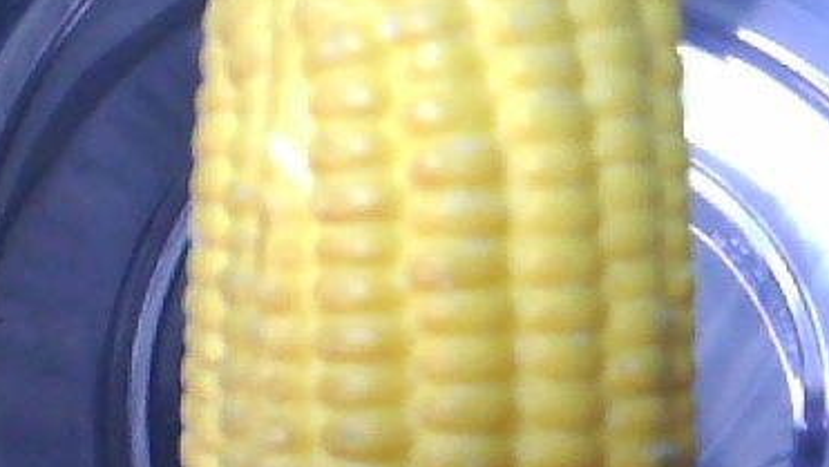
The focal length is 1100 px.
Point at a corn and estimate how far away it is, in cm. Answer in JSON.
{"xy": [434, 445], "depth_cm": 8.0}
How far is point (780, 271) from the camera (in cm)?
25.4
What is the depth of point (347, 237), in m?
0.082
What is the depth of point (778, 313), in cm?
25.4
